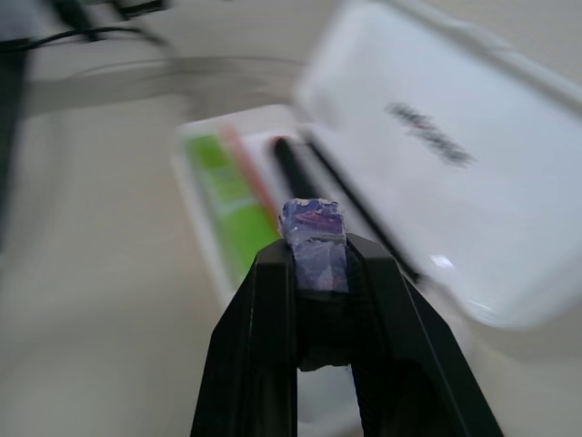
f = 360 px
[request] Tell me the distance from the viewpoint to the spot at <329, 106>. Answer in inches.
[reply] 10.1
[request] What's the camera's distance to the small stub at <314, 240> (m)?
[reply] 0.085
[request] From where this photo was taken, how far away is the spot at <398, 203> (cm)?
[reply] 21.4
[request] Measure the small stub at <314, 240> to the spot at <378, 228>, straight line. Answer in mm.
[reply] 140
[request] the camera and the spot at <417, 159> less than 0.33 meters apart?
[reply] yes
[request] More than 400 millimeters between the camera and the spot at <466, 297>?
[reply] no
